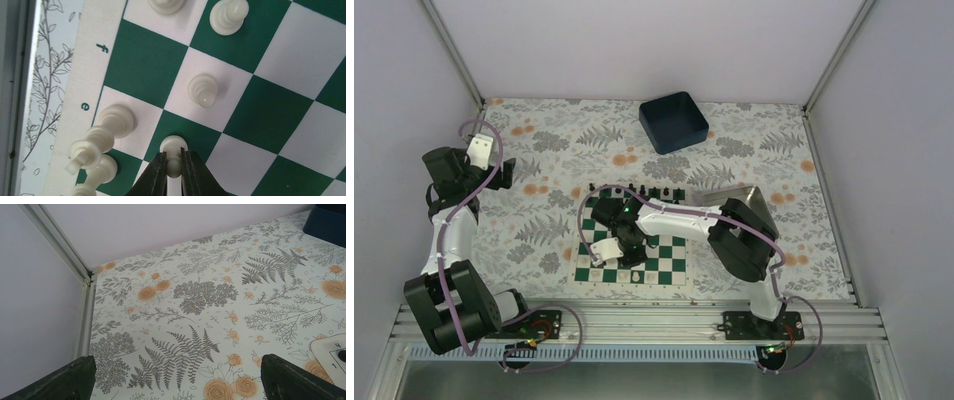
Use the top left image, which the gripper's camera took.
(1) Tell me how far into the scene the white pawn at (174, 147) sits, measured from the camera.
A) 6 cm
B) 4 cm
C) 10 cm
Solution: C) 10 cm
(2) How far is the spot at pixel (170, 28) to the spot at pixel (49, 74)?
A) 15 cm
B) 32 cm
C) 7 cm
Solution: C) 7 cm
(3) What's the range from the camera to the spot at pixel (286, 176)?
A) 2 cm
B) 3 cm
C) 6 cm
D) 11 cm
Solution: D) 11 cm
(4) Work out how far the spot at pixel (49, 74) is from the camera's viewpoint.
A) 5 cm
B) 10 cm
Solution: B) 10 cm
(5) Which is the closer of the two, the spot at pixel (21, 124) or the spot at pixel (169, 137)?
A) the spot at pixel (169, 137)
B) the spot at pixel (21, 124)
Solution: A) the spot at pixel (169, 137)
